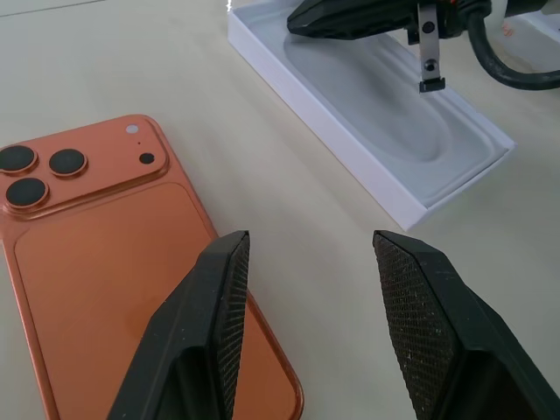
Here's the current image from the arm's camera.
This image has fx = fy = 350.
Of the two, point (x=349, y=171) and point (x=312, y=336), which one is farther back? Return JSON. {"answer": "point (x=349, y=171)"}
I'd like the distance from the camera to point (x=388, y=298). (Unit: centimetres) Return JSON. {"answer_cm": 9.2}
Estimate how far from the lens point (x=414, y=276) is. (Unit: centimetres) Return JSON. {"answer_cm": 7.4}
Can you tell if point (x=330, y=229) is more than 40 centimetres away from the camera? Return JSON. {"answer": false}
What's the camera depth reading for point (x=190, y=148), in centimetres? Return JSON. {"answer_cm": 18.8}
